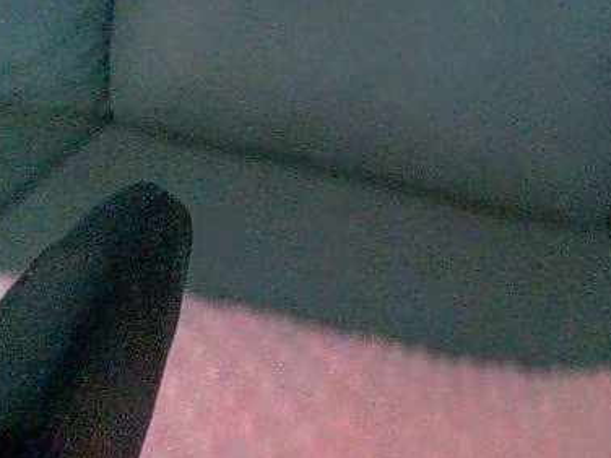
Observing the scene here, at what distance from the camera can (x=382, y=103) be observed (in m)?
0.571

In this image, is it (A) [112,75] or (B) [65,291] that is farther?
(A) [112,75]

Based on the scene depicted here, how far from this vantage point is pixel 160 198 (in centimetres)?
9.8

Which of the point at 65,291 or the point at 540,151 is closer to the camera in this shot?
the point at 65,291

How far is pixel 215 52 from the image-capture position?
1.997 ft

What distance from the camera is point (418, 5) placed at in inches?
21.48

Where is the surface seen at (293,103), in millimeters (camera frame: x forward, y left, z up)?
(594, 11, 115)

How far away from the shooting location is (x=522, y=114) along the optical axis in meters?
0.549

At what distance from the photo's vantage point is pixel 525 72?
0.540 m

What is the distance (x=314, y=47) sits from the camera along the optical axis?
0.574m

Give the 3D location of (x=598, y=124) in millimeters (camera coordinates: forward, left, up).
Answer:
(542, -253, 90)

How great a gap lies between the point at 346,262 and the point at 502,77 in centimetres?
20.7

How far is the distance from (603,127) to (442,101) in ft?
0.460

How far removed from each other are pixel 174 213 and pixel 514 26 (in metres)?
0.507

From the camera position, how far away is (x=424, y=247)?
0.551 meters

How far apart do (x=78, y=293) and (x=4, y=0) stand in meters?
0.684

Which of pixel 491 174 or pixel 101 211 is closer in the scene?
pixel 101 211
